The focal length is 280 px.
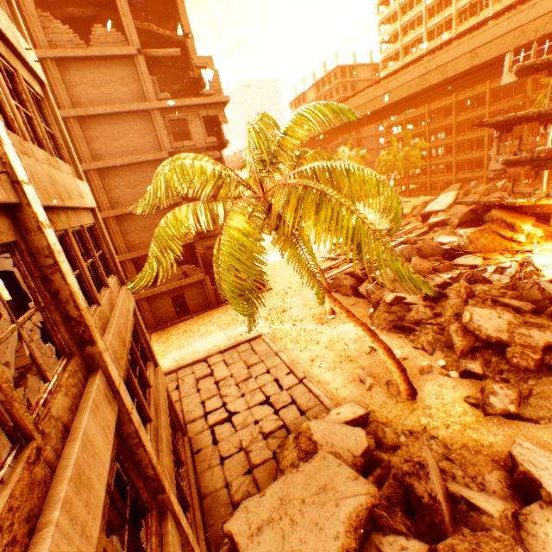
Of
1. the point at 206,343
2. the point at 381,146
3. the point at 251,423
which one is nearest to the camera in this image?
the point at 251,423

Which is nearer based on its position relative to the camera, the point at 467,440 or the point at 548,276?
the point at 467,440

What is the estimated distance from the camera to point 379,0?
2007 inches

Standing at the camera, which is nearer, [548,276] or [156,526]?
[156,526]

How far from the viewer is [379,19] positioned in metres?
51.9

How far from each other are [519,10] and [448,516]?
3845 centimetres

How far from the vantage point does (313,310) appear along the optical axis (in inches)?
768

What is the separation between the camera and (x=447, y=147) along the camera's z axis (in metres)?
53.0

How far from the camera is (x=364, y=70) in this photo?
6619cm

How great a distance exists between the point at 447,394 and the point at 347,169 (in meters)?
8.66

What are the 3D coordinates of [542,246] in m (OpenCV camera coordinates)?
(18.38, -2.05, 19.00)

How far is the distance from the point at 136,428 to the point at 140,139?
20.2m

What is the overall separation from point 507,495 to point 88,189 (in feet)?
43.7

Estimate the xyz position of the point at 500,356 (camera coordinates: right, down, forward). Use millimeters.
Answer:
(8707, 3125, 10695)

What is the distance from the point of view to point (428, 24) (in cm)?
4488

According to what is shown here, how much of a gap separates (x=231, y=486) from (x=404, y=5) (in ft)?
237

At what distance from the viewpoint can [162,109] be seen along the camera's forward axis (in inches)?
751

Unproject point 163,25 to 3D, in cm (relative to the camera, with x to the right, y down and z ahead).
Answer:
(-1042, -2321, 2556)

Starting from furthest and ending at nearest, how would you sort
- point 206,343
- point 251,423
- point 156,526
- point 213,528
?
point 206,343 → point 251,423 → point 213,528 → point 156,526

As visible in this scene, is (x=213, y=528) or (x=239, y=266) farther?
(x=213, y=528)

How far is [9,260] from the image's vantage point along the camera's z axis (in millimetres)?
3088

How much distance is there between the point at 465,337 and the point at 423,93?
40000 millimetres

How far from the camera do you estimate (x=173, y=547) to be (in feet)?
14.5
